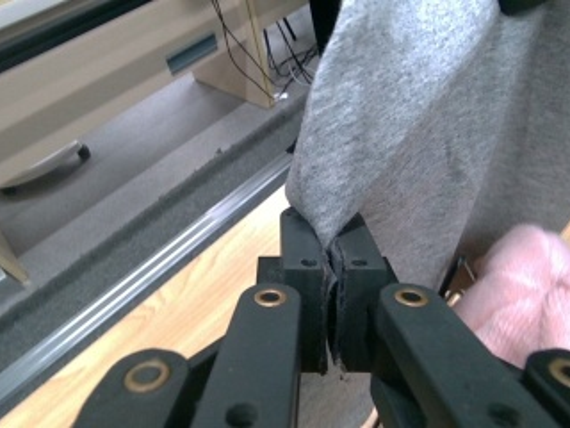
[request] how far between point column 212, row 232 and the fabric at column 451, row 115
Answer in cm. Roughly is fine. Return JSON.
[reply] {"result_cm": 118}
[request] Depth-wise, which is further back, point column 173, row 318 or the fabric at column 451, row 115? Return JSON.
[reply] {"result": "point column 173, row 318"}
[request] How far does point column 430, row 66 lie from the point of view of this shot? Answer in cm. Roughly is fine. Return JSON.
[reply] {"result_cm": 10}
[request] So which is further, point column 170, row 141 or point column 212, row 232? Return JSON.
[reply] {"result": "point column 170, row 141"}
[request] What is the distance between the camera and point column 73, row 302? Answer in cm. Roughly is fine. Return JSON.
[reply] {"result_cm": 117}
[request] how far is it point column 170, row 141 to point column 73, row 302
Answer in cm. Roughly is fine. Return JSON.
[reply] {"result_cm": 77}
